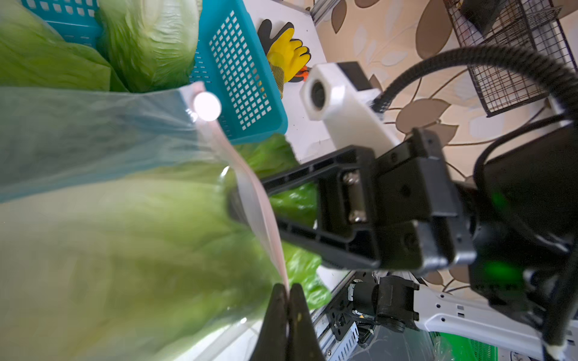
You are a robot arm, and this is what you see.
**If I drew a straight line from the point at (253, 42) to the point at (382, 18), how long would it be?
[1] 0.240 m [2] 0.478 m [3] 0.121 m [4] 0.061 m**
[2] 0.478 m

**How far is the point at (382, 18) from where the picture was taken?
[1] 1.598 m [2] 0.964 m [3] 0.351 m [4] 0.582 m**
[4] 0.582 m

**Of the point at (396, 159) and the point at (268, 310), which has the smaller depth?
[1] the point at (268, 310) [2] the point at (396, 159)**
[1] the point at (268, 310)

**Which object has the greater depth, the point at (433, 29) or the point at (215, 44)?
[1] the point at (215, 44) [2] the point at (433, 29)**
[2] the point at (433, 29)

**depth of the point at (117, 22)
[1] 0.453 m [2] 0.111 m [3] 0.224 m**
[3] 0.224 m

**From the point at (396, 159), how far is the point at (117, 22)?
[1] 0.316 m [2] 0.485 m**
[1] 0.316 m

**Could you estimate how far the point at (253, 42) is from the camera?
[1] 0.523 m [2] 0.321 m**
[2] 0.321 m

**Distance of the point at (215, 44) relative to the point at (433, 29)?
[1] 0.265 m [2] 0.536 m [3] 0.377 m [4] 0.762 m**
[2] 0.536 m

